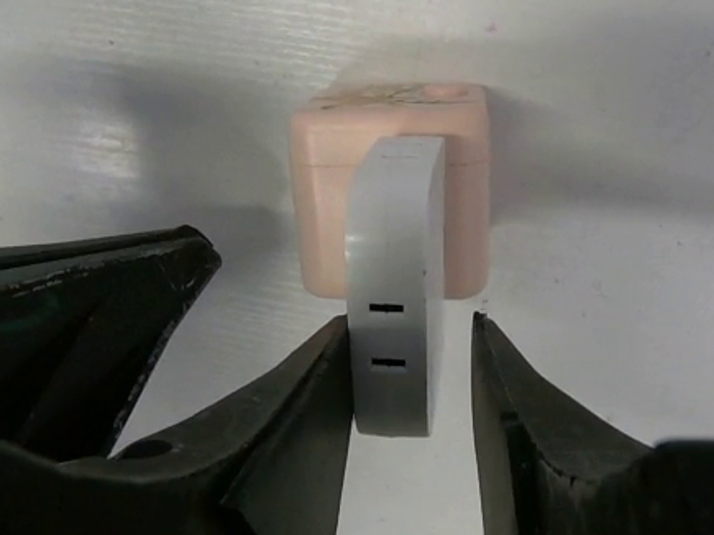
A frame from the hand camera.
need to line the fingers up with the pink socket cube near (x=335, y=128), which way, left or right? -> Left.
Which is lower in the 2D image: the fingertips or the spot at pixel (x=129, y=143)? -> The fingertips.
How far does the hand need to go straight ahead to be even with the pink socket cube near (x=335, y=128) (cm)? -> About 5.7 centimeters.
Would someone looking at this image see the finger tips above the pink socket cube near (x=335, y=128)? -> No.
